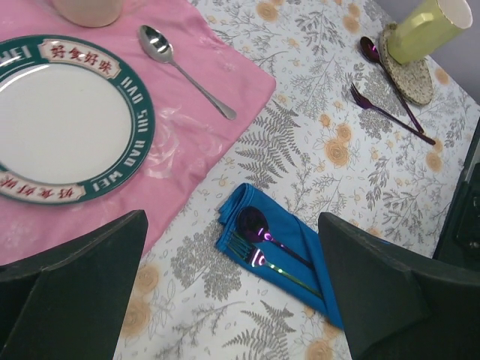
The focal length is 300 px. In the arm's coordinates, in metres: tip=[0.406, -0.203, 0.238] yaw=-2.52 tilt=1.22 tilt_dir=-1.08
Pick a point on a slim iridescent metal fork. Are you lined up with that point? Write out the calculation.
Slim iridescent metal fork: pixel (245, 250)
Where the gripper would land, going straight down: (171, 252)
Offset right in the image ≈ 0.087 m
Offset up in the image ≈ 0.005 m
Image right, in the arm's axes = (cos(yaw), sin(yaw)) = (cos(-2.52), sin(-2.52)) = (-0.813, -0.582)
Image up, in the arm's axes = (-sin(yaw), cos(yaw)) = (0.582, -0.813)
Move = offset right × image right + offset up × image up = 0.087 × (-0.813, -0.582) + 0.005 × (0.582, -0.813) = (-0.068, -0.055) m
New position = tip + move = (0.406, -0.203) + (-0.068, -0.055) = (0.338, -0.258) m
Length of the move = √((-0.068)² + (-0.055)²) = 0.087 m
Lined up (within 0.02 m)? 0.087 ≥ 0.02, so no
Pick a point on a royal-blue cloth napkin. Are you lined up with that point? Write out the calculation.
Royal-blue cloth napkin: pixel (289, 230)
Where the gripper would land, going straight down: (171, 252)
Offset right in the image ≈ 0.144 m
Offset up in the image ≈ 0.031 m
Image right, in the arm's axes = (cos(yaw), sin(yaw)) = (cos(-2.52), sin(-2.52)) = (-0.813, -0.582)
Image up, in the arm's axes = (-sin(yaw), cos(yaw)) = (0.582, -0.813)
Move = offset right × image right + offset up × image up = 0.144 × (-0.813, -0.582) + 0.031 × (0.582, -0.813) = (-0.099, -0.109) m
New position = tip + move = (0.406, -0.203) + (-0.099, -0.109) = (0.307, -0.312) m
Length of the move = √((-0.099)² + (-0.109)²) = 0.147 m
Lined up (within 0.02 m)? 0.147 ≥ 0.02, so no
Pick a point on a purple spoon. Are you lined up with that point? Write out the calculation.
Purple spoon: pixel (252, 225)
Where the gripper would land, going straight down: (171, 252)
Offset right in the image ≈ 0.090 m
Offset up in the image ≈ 0.034 m
Image right, in the arm's axes = (cos(yaw), sin(yaw)) = (cos(-2.52), sin(-2.52)) = (-0.813, -0.582)
Image up, in the arm's axes = (-sin(yaw), cos(yaw)) = (0.582, -0.813)
Move = offset right × image right + offset up × image up = 0.090 × (-0.813, -0.582) + 0.034 × (0.582, -0.813) = (-0.053, -0.080) m
New position = tip + move = (0.406, -0.203) + (-0.053, -0.080) = (0.353, -0.283) m
Length of the move = √((-0.053)² + (-0.080)²) = 0.096 m
Lined up (within 0.02 m)? 0.096 ≥ 0.02, so no
